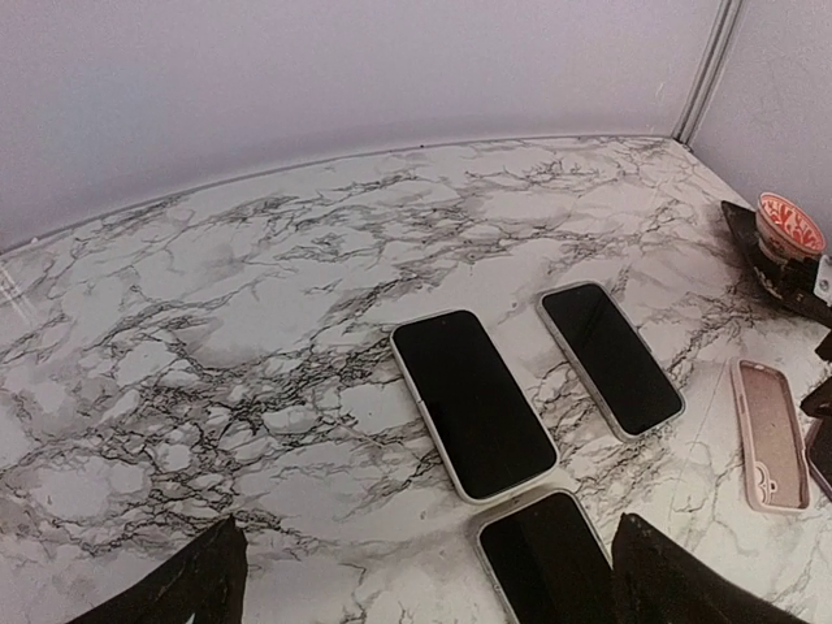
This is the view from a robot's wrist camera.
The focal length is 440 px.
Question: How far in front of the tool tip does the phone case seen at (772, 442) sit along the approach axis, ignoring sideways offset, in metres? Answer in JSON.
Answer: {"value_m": 0.166}

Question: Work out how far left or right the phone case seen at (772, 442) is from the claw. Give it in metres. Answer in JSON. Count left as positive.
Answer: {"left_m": -0.314}

